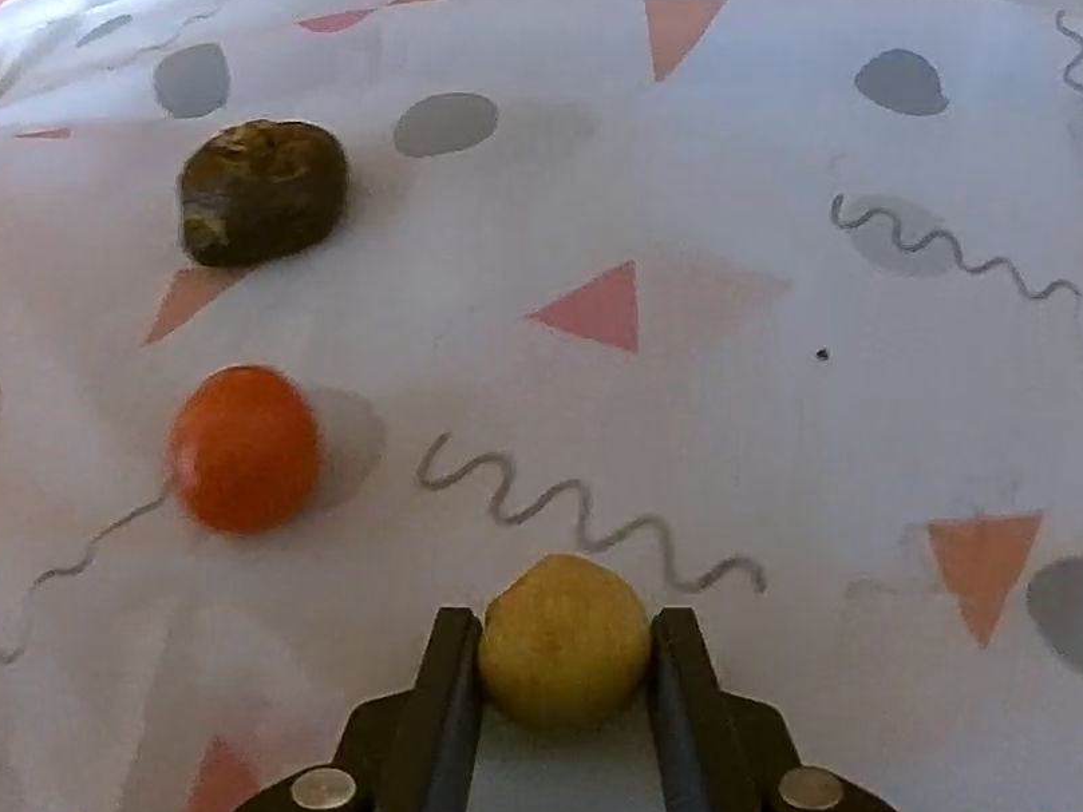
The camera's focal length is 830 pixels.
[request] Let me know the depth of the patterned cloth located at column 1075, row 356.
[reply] 16.1 centimeters
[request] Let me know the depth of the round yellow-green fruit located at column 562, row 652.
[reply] 10.5 centimeters
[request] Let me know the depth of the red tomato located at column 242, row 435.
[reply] 13.6 centimeters
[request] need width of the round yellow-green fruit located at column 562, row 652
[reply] 2.5 centimeters
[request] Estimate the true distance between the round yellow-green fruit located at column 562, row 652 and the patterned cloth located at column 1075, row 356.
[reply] 13.7 centimeters
